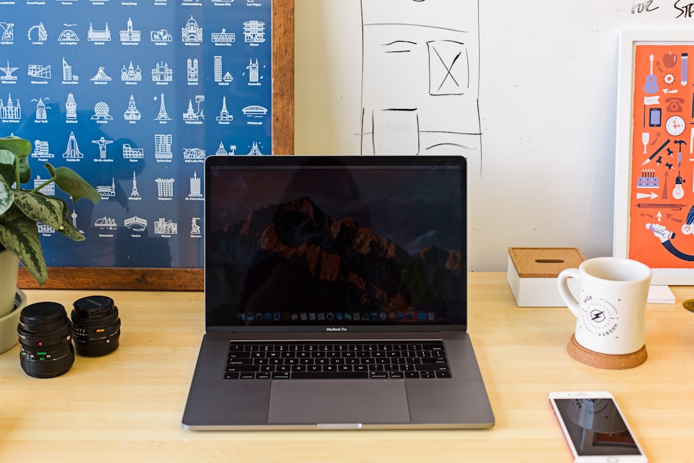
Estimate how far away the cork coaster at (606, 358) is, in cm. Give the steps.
Endpoints: (566, 347), (646, 360)
Physical size: about 11.3 cm
Apparent size = sqrt((646 - 566)^2 + (360 - 347)^2) = 81 px
Focal length: about 640 px
Depth = focal length * physical size / apparent size = 640 * 11.3 / 81 = 89.3 cm
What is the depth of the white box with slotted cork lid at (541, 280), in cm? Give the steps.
Endpoints: (507, 259), (585, 259)
Physical size: about 13.2 cm
Apparent size = 585 - 507 = 78 px
Depth = focal length * physical size / apparent size = 640 * 13.2 / 78 = 108.3 cm
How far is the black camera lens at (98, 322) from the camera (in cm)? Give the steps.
Endpoints: (95, 295), (95, 357)
Physical size: about 8.9 cm
Apparent size = 357 - 295 = 62 px
Depth = focal length * physical size / apparent size = 640 * 8.9 / 62 = 91.9 cm
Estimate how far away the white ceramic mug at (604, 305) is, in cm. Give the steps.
Endpoints: (603, 257), (603, 353)
Physical size: about 13.4 cm
Apparent size = 353 - 257 = 96 px
Depth = focal length * physical size / apparent size = 640 * 13.4 / 96 = 89.3 cm
